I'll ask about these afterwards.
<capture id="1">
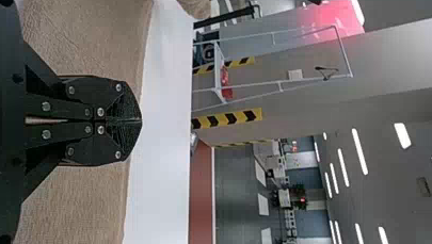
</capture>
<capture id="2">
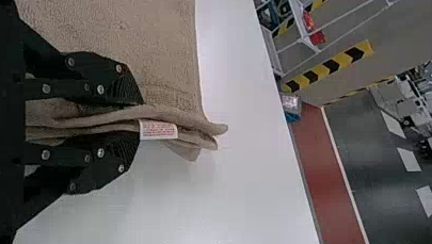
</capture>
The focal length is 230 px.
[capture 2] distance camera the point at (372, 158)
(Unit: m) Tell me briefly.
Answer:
Roughly 3.71 meters.
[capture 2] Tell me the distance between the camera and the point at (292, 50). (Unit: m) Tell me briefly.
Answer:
It's roughly 2.20 meters from the lens.
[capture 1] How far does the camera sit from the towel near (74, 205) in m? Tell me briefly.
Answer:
The depth is 0.22 meters.
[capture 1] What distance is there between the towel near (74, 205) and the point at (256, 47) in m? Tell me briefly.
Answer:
I get 2.52 meters.
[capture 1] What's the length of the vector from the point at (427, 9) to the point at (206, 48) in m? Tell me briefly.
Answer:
My estimate is 3.12 meters.
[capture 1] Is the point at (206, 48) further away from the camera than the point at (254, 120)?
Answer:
Yes.
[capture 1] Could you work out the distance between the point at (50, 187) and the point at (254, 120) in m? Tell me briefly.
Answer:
They're about 2.12 meters apart.
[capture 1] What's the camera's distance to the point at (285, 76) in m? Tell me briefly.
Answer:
It's roughly 2.25 meters from the lens.
